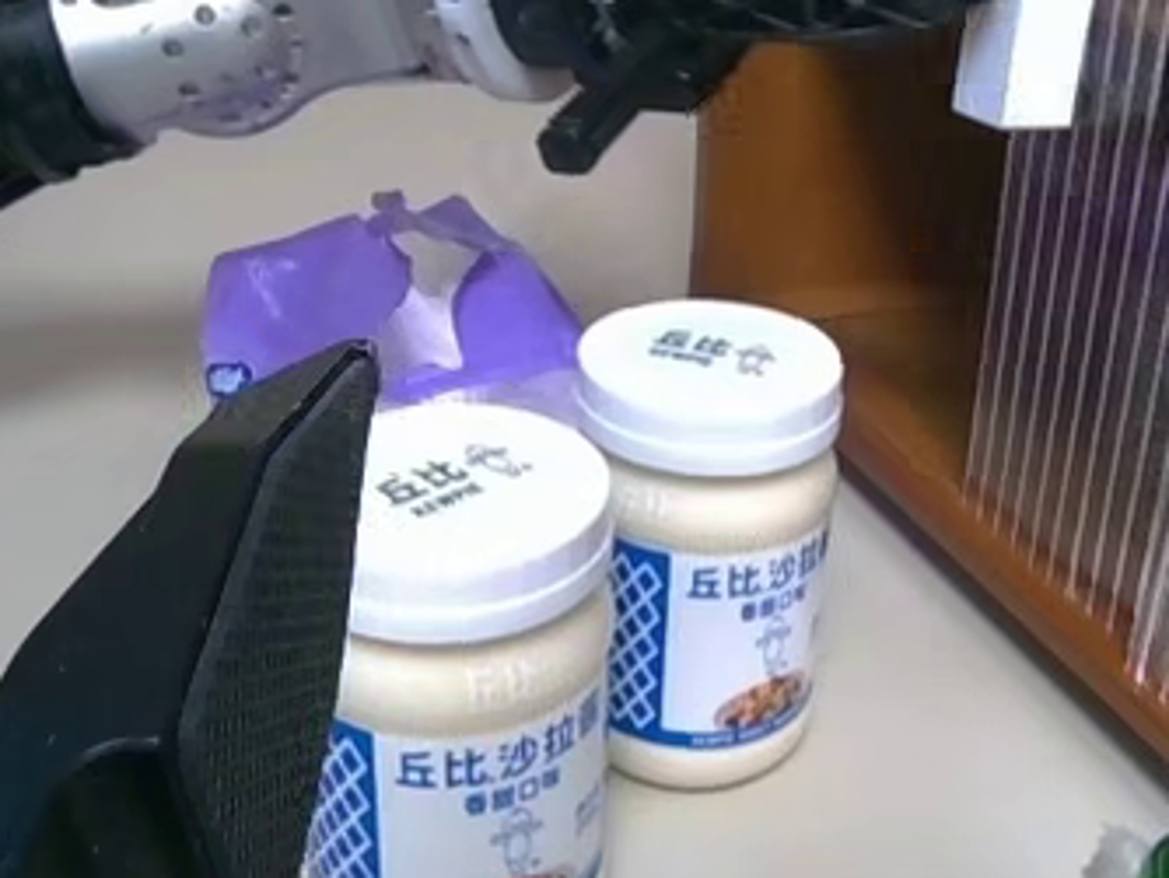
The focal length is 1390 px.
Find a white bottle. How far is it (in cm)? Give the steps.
Position in the image: (712, 397)
Edge pixels: (710, 302), (710, 785)
Apparent span = 785 - 302 = 483 px
Actual span ≈ 9.9 cm
Distance = focal length × actual span / apparent span = 1390 × 9.9 / 483 = 28.5 cm
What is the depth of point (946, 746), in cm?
30.0
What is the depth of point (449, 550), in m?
0.209
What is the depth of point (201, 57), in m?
0.344
